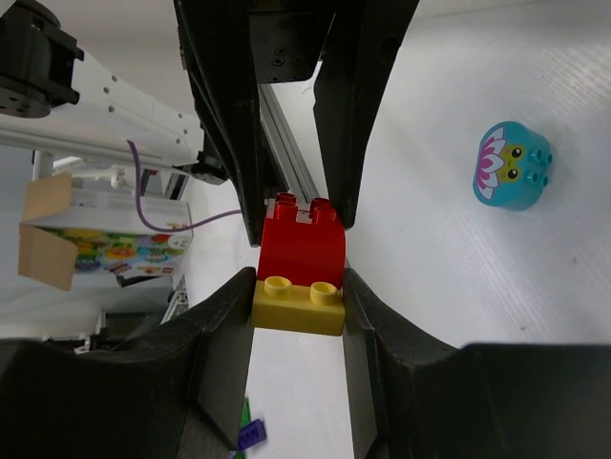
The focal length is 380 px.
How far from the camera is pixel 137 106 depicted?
43.8 centimetres

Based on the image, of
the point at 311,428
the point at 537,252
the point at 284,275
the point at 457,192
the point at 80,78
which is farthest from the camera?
the point at 311,428

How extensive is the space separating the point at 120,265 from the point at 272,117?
58.4cm

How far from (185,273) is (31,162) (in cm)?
45.9

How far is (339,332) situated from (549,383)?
3.86 inches

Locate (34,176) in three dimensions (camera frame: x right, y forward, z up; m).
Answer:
(-0.690, 0.916, 0.124)

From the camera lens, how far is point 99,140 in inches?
29.97

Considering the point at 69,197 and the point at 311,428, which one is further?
the point at 69,197

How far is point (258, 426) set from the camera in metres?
0.575

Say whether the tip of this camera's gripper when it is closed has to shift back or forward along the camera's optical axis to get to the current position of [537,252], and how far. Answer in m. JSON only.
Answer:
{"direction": "forward", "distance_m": 0.126}

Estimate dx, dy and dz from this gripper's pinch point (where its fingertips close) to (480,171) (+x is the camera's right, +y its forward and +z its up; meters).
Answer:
(0.134, 0.137, 0.061)

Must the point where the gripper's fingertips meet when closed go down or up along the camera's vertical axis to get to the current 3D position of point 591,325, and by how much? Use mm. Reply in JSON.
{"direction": "down", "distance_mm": 46}

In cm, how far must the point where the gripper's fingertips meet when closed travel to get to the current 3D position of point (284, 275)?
1.3

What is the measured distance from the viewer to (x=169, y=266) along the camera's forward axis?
1.003 m

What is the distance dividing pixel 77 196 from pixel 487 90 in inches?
33.63

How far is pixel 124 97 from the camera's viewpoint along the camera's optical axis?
421 mm

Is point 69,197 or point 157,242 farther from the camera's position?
point 157,242

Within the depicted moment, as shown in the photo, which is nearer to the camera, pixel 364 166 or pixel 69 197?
pixel 364 166

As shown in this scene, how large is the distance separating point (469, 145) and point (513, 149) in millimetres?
67

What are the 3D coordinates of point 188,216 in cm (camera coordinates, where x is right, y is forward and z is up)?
(-32.7, 97.5, 2.6)

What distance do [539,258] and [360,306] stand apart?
9.12 inches

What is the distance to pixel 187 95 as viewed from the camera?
0.821 metres

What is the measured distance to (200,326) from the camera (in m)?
0.085

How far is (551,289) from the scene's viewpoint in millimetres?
265

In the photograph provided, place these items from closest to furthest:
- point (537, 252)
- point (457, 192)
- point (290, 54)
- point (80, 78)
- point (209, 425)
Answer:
point (209, 425)
point (290, 54)
point (537, 252)
point (457, 192)
point (80, 78)

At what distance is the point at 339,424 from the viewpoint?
1.408ft

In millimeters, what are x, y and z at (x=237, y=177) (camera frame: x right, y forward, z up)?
(-32, 158, 21)
